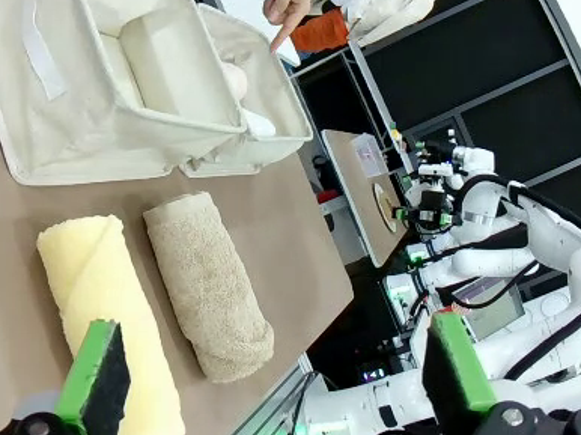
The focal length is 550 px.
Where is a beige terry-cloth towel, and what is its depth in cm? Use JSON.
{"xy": [226, 327], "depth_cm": 55.9}
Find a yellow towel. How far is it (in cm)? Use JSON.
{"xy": [92, 276], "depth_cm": 41.8}
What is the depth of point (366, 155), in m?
2.751
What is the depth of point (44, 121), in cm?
44.7
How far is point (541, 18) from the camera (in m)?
3.775
